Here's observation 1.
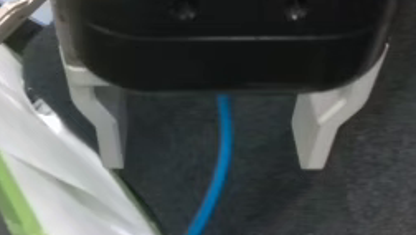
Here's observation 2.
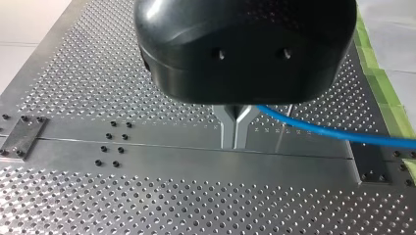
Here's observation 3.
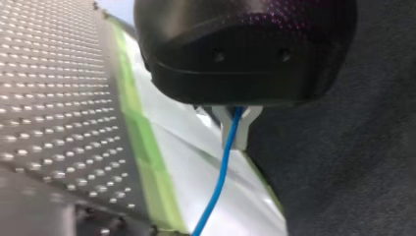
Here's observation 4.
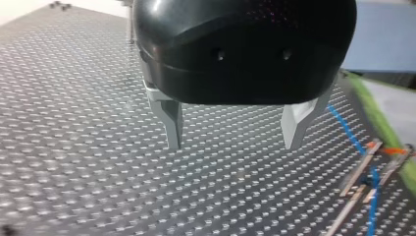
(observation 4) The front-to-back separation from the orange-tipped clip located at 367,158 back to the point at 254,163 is 20.4 centimetres.
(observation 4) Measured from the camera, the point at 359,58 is 87.7 centimetres away.
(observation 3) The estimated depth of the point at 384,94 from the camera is 60.0 centimetres.
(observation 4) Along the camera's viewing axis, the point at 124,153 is 39.9 centimetres out.
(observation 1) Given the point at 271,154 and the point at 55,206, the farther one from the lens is the point at 271,154.
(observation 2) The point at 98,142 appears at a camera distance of 54.8 centimetres.
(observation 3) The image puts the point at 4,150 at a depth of 22.0 centimetres.
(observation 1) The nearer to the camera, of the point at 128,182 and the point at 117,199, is the point at 117,199.
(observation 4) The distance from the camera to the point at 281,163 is 45.0 centimetres.
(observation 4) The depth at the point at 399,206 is 42.7 centimetres.
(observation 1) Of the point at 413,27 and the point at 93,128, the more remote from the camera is the point at 93,128.
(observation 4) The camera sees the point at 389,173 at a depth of 24.3 centimetres.
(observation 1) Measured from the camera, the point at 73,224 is 52.2 centimetres away.
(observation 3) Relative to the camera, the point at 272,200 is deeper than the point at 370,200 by 18.9 centimetres.
